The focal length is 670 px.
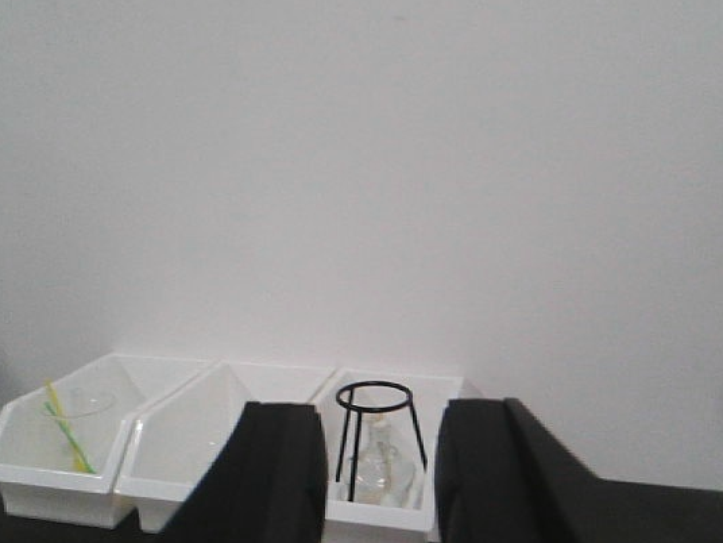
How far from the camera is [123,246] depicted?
0.877 meters

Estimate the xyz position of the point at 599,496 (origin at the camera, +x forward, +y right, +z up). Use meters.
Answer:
(0.085, 0.030, -0.029)

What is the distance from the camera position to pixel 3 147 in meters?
0.897

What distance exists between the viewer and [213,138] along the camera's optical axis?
820mm

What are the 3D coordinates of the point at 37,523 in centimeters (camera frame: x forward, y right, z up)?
(71.1, -33.6, -26.2)

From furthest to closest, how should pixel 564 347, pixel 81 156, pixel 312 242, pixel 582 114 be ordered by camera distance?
pixel 81 156, pixel 312 242, pixel 564 347, pixel 582 114

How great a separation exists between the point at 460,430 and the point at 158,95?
2.651ft

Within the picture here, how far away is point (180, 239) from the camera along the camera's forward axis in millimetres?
855

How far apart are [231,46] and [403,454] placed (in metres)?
0.508

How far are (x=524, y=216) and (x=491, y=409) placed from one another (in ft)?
2.163

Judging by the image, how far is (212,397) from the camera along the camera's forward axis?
819mm

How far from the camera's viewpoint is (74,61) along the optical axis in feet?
2.785

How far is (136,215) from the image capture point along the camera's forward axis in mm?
865

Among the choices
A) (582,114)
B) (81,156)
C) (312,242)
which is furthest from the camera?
(81,156)

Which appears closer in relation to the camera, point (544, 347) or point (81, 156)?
point (544, 347)

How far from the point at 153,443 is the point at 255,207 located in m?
0.296

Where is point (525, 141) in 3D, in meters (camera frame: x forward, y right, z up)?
(0.728, 0.180, 0.143)

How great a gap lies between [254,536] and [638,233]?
28.02 inches

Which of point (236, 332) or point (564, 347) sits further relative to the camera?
point (236, 332)

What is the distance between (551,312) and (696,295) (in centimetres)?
15.2

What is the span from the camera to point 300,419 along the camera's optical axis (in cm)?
11.0

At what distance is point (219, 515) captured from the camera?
0.086m

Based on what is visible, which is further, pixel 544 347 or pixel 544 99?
pixel 544 347
